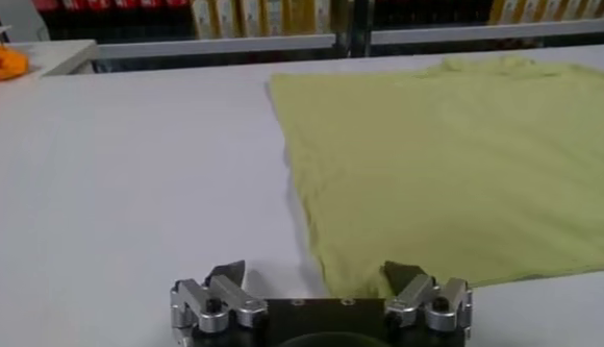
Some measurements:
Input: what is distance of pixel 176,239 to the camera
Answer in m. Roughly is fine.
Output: 0.26 meters
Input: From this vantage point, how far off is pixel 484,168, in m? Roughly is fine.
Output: 0.34 meters
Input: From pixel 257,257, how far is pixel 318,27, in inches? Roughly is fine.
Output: 39 inches
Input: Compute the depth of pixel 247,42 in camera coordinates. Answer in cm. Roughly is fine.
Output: 105 centimeters
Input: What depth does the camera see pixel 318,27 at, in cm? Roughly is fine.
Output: 108 centimeters
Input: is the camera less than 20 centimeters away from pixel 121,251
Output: no
